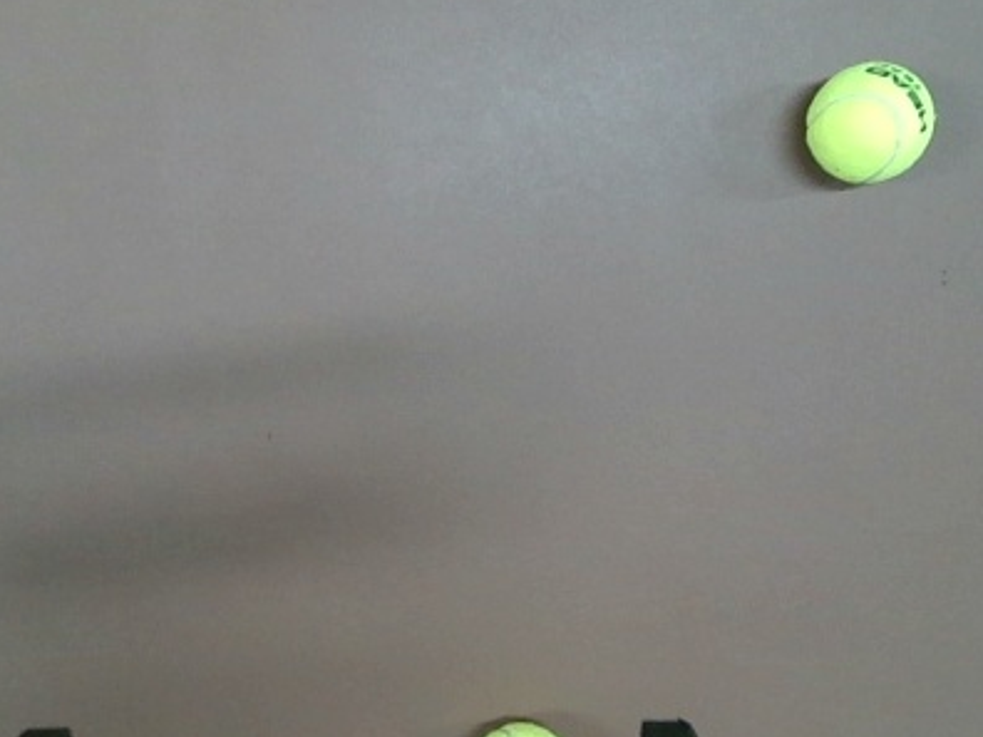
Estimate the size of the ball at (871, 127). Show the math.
True size ≈ 6.5 cm
Edges: (871, 63), (871, 182)
Apparent size = 182 - 63 = 119 px
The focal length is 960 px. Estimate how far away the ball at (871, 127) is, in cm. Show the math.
Depth = focal length × true size / apparent size = 960 × 6.5 / 119 = 52.4 cm
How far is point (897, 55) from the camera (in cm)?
56.7
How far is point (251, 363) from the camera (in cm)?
60.5
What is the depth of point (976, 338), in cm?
59.6
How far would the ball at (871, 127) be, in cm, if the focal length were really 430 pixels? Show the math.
Depth = focal length × true size / apparent size = 430 × 6.5 / 119 = 23.5 cm
